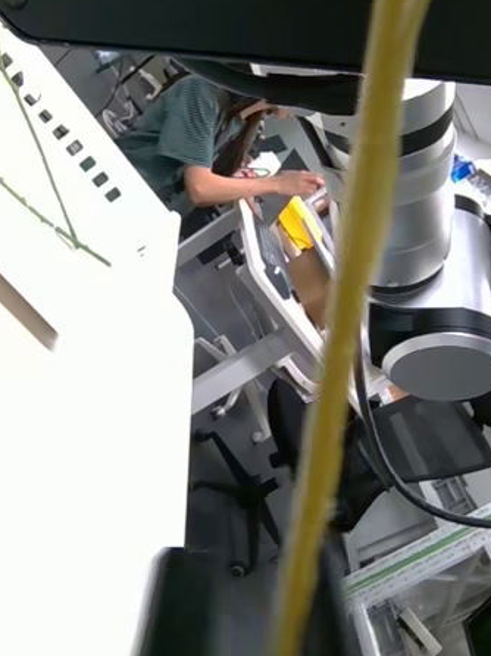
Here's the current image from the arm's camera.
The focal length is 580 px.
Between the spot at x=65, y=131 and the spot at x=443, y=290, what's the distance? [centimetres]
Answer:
54.9 cm
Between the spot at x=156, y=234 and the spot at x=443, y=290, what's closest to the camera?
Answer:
the spot at x=443, y=290
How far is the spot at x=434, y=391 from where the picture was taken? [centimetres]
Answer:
38.4 cm
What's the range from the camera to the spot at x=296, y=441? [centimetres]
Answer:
213.9 cm
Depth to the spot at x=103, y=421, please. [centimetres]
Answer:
57.8 cm
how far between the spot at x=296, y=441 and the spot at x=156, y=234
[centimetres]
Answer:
149.1 cm
